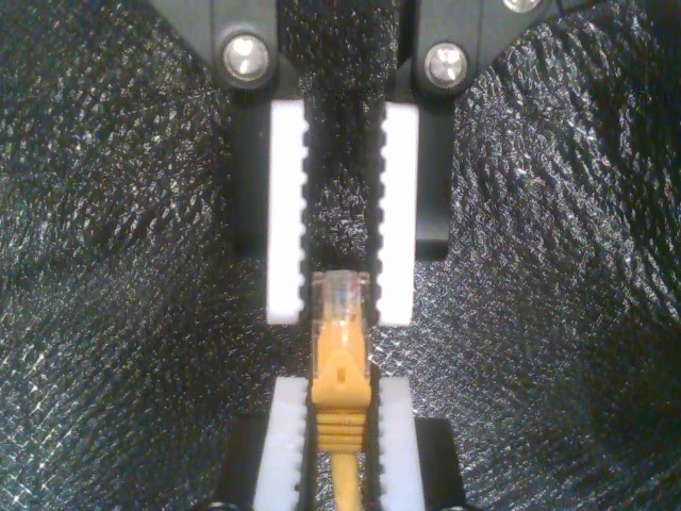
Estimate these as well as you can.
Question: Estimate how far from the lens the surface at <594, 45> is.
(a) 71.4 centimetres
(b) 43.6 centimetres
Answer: (b) 43.6 centimetres

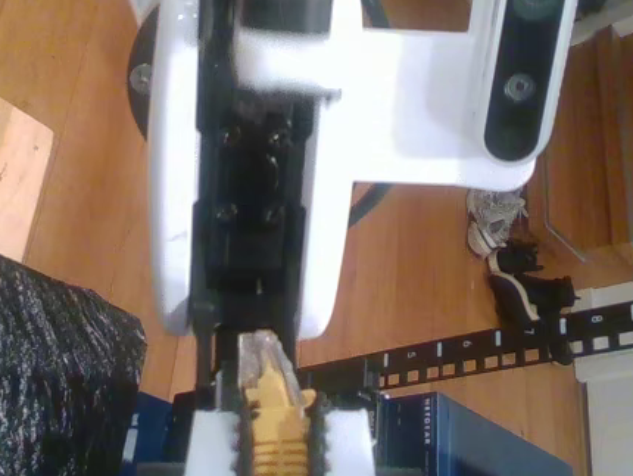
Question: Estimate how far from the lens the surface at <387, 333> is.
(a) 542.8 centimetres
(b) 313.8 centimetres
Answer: (b) 313.8 centimetres

